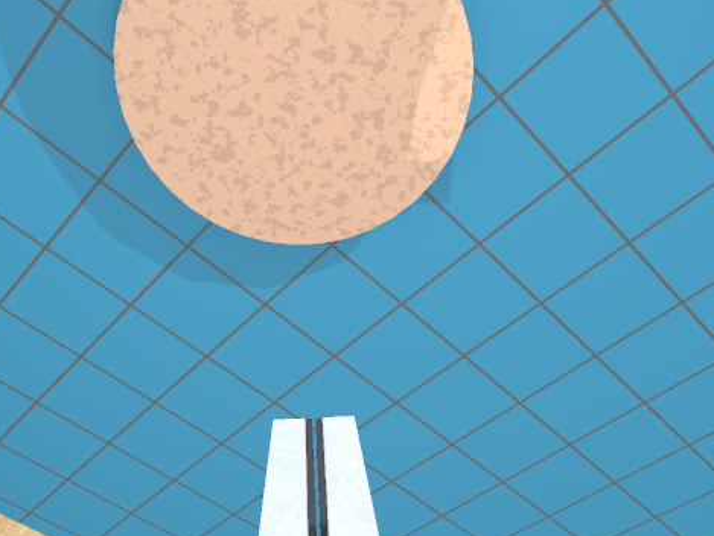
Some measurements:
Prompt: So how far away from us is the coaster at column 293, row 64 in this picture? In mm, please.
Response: Looking through the camera, the coaster at column 293, row 64 is about 147 mm away.

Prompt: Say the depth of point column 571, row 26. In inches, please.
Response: Along the camera's viewing axis, point column 571, row 26 is 5.8 in out.

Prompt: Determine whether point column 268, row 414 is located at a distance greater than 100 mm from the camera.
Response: Yep

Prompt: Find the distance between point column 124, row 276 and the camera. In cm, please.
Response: Relative to the camera, point column 124, row 276 sits at a depth of 18.5 cm.

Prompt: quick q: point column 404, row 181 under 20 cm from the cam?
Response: Yep

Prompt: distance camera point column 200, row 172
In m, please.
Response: Point column 200, row 172 is at a depth of 0.162 m.

